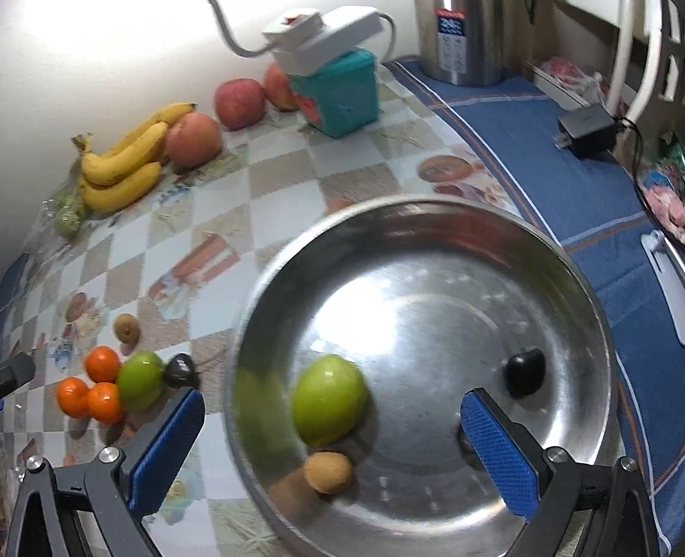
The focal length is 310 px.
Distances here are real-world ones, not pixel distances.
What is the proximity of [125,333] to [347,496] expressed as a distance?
0.726 feet

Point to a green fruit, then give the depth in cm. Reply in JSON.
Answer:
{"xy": [330, 399], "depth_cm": 14.4}

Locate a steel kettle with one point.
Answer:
[460,17]

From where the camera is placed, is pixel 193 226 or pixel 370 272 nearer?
pixel 370 272

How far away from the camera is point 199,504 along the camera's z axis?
0.491 feet

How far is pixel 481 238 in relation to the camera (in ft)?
0.642

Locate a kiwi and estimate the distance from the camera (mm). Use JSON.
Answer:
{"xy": [328, 471], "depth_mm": 137}

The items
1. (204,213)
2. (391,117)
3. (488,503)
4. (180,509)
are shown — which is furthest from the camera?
(391,117)

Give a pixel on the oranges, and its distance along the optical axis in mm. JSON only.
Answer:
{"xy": [101, 363], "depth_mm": 192}

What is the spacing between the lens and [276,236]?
0.816 feet

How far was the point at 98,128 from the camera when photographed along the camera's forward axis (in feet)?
1.146

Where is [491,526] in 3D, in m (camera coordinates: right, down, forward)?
(0.086, 0.135, 0.111)

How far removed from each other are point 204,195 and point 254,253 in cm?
12.1

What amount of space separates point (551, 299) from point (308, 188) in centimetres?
22.1

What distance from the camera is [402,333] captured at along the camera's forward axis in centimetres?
19.1

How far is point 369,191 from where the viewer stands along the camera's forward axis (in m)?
0.256

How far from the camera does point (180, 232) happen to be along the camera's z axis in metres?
0.282

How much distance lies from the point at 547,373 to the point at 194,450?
0.806 ft

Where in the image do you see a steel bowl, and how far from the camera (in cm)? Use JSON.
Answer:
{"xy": [555, 279], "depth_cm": 16.4}

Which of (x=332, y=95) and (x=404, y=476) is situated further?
(x=332, y=95)

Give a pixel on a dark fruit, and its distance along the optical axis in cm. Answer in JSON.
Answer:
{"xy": [180, 370], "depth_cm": 18.6}

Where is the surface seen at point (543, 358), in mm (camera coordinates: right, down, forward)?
(117, 43, 144)

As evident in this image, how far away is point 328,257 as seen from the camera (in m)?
0.208
